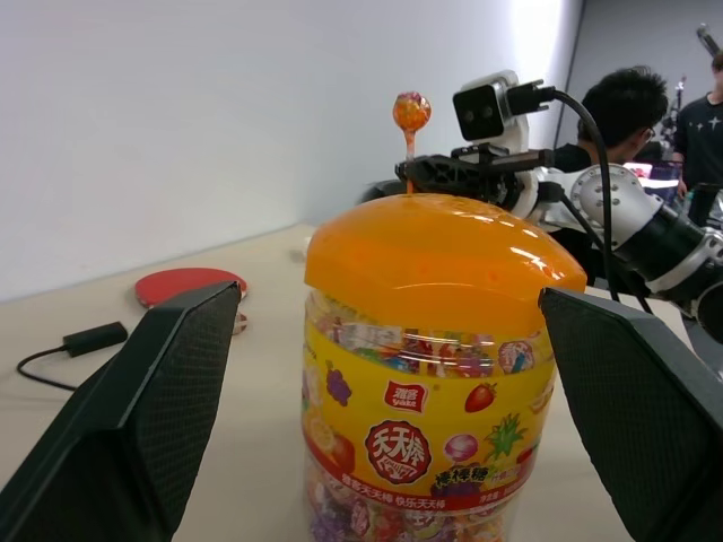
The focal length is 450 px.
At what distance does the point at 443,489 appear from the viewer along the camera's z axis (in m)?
0.204

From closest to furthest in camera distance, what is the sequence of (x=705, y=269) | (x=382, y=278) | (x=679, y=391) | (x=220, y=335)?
(x=679, y=391) < (x=220, y=335) < (x=382, y=278) < (x=705, y=269)

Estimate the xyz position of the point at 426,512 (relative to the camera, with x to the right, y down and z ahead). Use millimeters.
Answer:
(31, 114, 211)

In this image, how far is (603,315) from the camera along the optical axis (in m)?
0.077

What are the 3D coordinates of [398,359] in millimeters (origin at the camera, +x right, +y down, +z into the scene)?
(16, 37, 190)

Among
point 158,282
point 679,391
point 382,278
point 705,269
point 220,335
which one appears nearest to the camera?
point 679,391

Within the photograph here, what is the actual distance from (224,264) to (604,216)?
0.541m

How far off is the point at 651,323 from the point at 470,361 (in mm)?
114

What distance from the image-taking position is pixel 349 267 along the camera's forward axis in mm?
200

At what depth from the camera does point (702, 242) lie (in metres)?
0.337

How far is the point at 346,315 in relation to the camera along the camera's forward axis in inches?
8.04

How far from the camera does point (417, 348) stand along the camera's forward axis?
186 millimetres

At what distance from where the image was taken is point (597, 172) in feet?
1.152

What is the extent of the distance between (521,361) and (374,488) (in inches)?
3.74

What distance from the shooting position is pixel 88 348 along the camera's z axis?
424 mm

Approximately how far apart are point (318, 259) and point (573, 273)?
116 millimetres

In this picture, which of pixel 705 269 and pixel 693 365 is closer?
pixel 693 365

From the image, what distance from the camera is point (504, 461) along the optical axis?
7.94 inches

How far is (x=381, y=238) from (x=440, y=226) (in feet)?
0.087

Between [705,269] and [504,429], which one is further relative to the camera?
[705,269]

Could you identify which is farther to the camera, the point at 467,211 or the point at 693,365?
the point at 467,211

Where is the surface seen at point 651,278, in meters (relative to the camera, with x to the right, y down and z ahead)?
(0.234, 0.004, 0.356)
